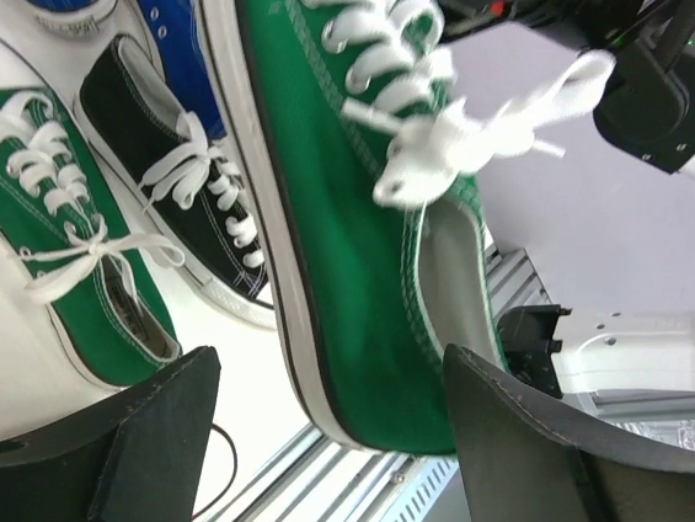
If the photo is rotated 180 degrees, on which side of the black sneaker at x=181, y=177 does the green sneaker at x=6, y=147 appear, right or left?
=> right
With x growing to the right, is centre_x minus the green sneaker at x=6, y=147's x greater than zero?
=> yes
